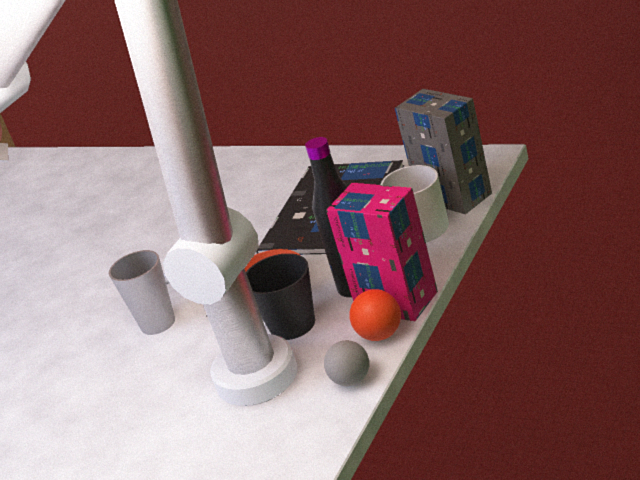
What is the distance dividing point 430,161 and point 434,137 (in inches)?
1.93

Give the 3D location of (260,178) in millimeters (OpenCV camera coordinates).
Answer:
(-103, -106, 1917)

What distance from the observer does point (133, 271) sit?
1.601 metres

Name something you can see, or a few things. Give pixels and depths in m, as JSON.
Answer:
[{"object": "cup", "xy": [288, 303], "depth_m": 1.458}, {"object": "ball", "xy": [346, 363], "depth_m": 1.350}]

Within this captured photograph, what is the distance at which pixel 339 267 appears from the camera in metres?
1.521

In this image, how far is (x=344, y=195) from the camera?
4.744ft

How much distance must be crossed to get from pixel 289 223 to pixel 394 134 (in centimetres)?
232.1

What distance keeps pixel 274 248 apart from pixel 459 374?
4.079 ft

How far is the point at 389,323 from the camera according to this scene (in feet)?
4.631

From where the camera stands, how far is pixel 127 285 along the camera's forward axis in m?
1.538

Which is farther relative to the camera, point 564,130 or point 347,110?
point 347,110

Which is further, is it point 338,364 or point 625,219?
point 625,219

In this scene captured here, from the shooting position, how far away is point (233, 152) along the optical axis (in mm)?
2031

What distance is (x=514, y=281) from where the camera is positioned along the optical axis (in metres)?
3.082

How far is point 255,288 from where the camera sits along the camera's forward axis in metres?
1.511

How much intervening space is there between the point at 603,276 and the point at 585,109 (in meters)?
0.983

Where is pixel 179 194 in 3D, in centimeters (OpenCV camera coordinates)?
(-15.9, -5.2, 126.1)

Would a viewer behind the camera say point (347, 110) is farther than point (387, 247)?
Yes
